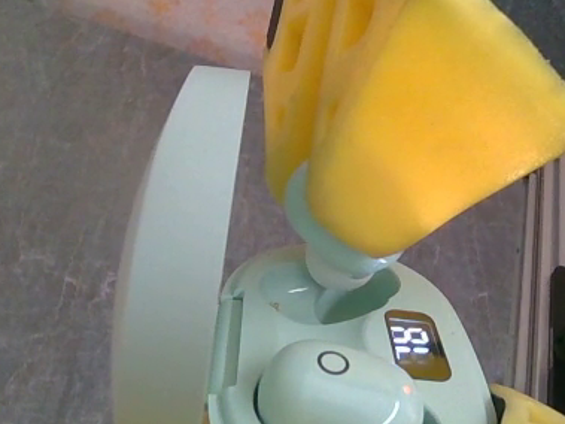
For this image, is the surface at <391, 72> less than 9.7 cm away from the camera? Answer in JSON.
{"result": true}
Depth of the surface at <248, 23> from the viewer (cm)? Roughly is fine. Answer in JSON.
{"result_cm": 76}
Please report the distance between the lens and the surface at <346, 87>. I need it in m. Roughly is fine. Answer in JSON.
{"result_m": 0.08}
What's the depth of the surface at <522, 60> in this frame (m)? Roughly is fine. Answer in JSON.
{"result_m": 0.07}
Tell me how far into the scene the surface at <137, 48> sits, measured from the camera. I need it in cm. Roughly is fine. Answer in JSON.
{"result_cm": 74}
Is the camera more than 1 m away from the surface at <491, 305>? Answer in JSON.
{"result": false}
